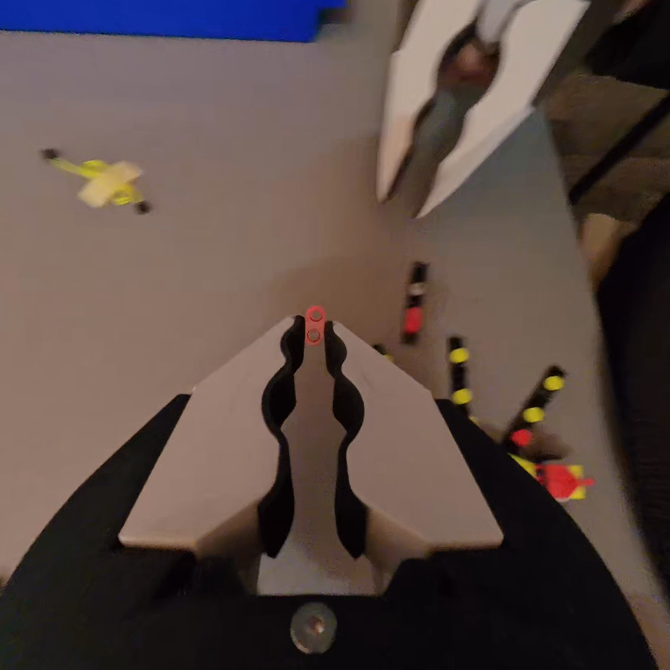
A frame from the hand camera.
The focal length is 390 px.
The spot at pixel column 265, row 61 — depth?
0.30 m.
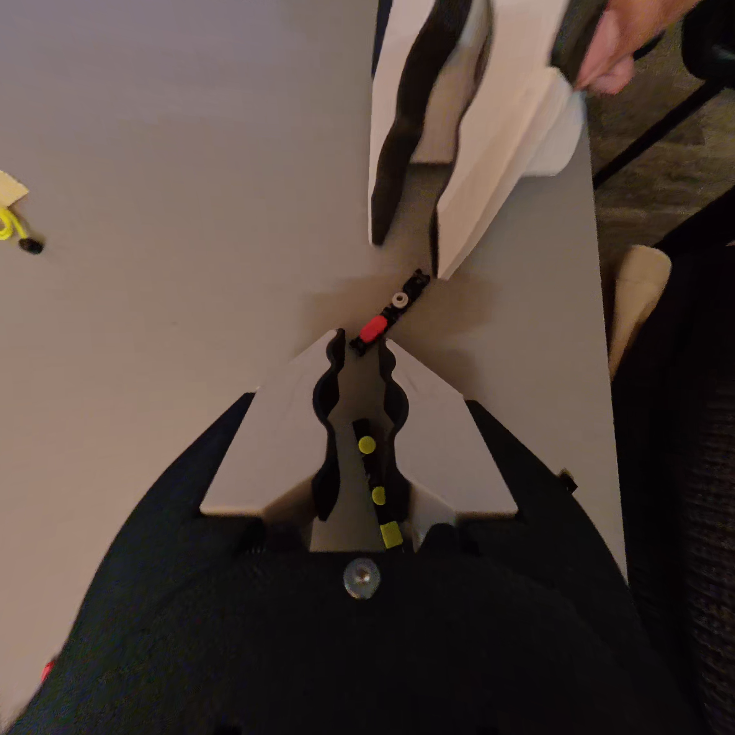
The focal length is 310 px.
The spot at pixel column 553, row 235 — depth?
0.17 m.
